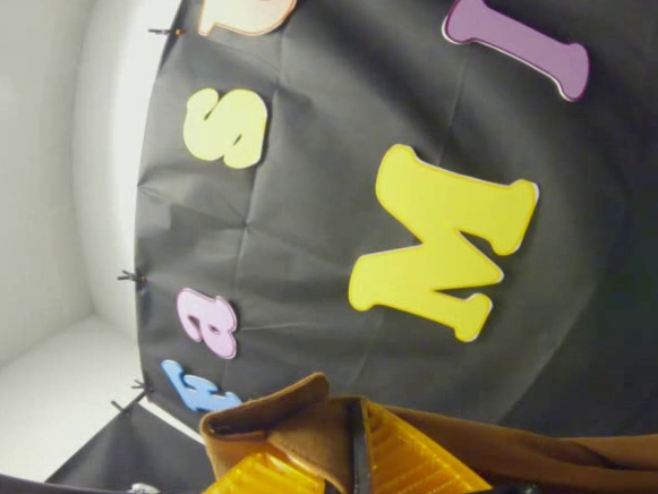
the spot at pixel [169, 61] camera range - 32 inches.
the spot at pixel [501, 110] range from camera - 20 inches.
larger camera distance the spot at pixel [587, 330] or the spot at pixel [210, 262] - The spot at pixel [210, 262].
the spot at pixel [606, 282] depth (from camera) - 19 inches.
estimated 3D distance, the spot at pixel [587, 330] to the spot at pixel [169, 61] - 48 inches.
the spot at pixel [643, 274] distance from viewpoint - 18 inches.
range to the spot at pixel [292, 120] - 27 inches.
Euclidean distance the spot at pixel [292, 120] to the spot at pixel [643, 274] - 29 inches.
